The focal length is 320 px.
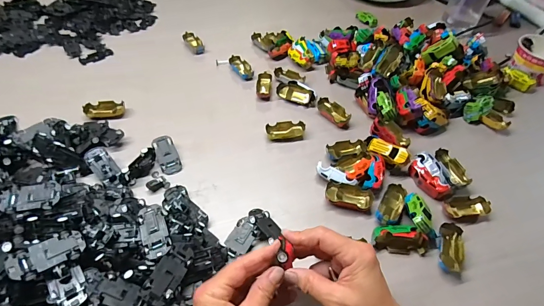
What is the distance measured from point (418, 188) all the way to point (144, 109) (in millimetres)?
470

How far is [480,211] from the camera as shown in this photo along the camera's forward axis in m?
0.443

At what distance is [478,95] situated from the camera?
23.28 inches

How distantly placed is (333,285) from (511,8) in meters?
0.946

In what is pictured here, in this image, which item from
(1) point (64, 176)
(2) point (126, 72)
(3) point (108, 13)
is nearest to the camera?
(1) point (64, 176)

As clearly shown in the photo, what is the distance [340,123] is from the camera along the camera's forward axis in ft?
1.793

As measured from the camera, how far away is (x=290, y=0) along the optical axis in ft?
2.868

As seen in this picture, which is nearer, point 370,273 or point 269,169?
point 370,273

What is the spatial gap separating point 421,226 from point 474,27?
630 mm

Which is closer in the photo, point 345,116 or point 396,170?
point 396,170

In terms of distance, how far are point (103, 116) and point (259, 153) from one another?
27.2 cm

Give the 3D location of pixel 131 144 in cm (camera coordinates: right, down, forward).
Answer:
(-22.4, -1.3, 51.0)

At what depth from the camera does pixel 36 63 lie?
0.645m

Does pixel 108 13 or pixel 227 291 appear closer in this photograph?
pixel 227 291

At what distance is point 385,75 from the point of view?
579mm

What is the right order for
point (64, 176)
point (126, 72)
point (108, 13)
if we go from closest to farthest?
point (64, 176), point (126, 72), point (108, 13)

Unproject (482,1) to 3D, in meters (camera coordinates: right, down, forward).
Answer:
(0.481, -0.345, 0.714)

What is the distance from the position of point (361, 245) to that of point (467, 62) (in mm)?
531

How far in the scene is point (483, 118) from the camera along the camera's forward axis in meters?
0.560

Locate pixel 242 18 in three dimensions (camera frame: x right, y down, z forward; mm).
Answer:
(-73, -330, 785)

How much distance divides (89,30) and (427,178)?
0.738 m

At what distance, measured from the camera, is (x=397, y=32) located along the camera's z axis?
639 millimetres

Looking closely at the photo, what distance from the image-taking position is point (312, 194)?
0.462 metres
